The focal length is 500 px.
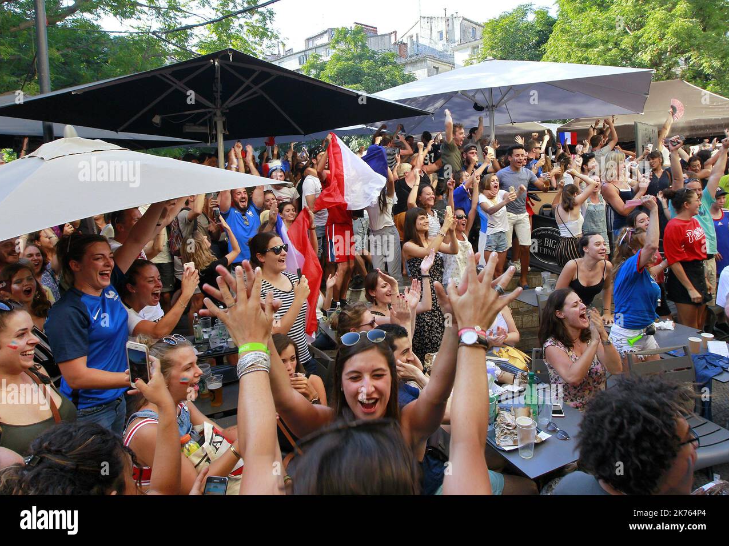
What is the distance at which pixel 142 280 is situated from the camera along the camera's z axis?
367 cm

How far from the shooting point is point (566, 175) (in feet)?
27.8

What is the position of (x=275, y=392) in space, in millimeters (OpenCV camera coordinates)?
(-321, 431, 1825)

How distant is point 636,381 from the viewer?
214cm

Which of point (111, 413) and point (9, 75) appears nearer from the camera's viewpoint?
point (111, 413)

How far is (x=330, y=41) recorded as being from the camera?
3718 cm

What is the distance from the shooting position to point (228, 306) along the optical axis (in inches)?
62.3

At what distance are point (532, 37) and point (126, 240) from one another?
112 feet

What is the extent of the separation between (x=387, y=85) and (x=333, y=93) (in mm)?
30355

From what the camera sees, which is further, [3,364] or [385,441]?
[3,364]

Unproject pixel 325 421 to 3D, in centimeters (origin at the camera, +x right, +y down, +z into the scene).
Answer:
(-17, 63, 214)

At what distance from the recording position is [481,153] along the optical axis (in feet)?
31.3

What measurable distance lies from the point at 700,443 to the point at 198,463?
3.06m

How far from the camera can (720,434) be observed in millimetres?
3323

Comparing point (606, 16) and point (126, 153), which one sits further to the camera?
point (606, 16)

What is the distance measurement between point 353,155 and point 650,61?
59.3 feet

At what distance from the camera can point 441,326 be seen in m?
4.83

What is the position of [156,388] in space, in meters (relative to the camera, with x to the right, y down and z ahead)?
(-0.85, 0.47, 2.06)

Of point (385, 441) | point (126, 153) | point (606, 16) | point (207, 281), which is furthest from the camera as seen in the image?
point (606, 16)

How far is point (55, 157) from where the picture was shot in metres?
2.88

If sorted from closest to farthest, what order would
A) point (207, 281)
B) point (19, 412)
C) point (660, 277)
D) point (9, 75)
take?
point (19, 412) → point (207, 281) → point (660, 277) → point (9, 75)

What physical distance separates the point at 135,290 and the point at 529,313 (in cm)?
526

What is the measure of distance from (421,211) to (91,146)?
3.46m
